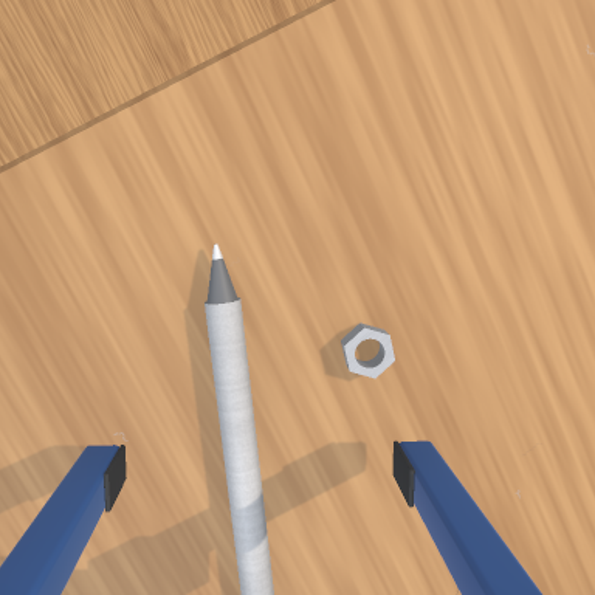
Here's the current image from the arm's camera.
tool tip to the nut, distance please
The straight-line distance between the gripper tips and the nut is 4.3 cm.
sideways move needed to align with the point at x=129, y=488?
The left/right displacement of the point at x=129, y=488 relative to the tool tip is 3.9 cm left.
Point the gripper at the point at x=129, y=488: going by the camera picture, up or down?
To aim directly at the point at x=129, y=488, the end effector must shift, in its own camera frame, down.
Is the point at x=361, y=191 rightward of where the gripper currently is?
Yes.
